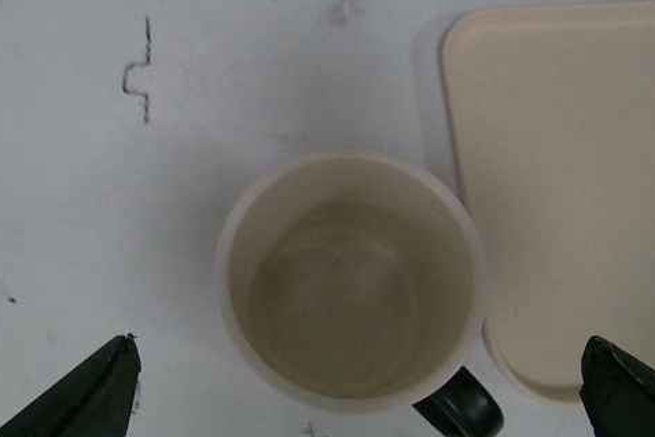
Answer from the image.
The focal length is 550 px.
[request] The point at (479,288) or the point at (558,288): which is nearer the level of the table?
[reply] The point at (558,288) is lower.
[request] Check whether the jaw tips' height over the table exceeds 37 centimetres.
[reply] No
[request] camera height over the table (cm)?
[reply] The camera is at 27.4 centimetres.
